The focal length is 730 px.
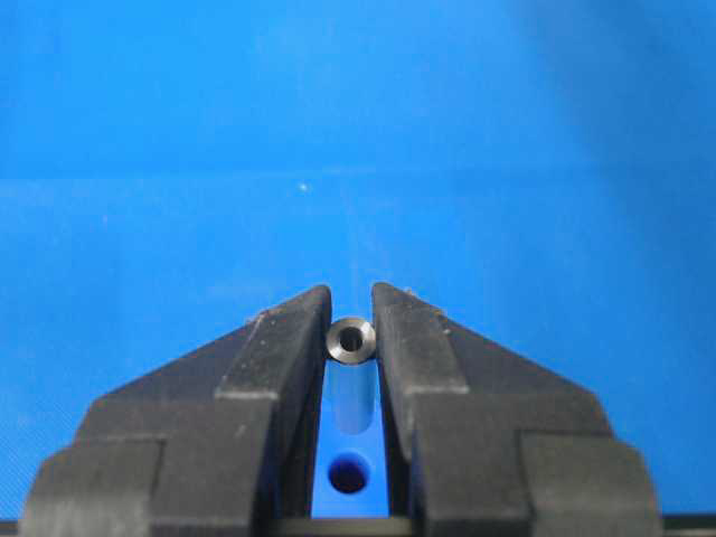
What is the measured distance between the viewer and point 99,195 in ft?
1.095

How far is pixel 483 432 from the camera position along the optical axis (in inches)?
3.08

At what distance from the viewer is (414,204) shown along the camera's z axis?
1.122ft

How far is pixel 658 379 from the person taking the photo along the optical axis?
298mm

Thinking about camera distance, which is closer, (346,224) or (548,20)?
(346,224)

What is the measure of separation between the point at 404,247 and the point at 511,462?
257 millimetres

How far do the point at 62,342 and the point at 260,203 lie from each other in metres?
0.106

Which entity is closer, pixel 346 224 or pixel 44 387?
pixel 44 387

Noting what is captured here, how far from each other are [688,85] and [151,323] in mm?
311

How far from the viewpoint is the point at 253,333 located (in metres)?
0.114

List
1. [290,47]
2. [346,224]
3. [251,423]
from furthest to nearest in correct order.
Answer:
[290,47], [346,224], [251,423]

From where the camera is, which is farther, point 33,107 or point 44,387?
point 33,107

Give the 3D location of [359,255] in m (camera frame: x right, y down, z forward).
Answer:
(0.003, -0.010, 0.324)

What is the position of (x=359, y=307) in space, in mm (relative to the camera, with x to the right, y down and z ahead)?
(3, 12, 309)

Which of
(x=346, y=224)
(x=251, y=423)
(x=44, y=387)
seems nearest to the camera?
(x=251, y=423)

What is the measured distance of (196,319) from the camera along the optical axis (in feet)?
0.988

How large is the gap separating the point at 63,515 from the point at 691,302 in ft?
1.012

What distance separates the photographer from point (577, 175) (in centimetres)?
35.8

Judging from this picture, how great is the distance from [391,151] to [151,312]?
14.1cm

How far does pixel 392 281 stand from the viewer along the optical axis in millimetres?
317

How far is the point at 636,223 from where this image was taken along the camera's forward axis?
0.344 m

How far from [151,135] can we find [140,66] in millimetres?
51

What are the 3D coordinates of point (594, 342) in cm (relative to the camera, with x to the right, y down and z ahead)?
(10.2, 2.7, 30.6)
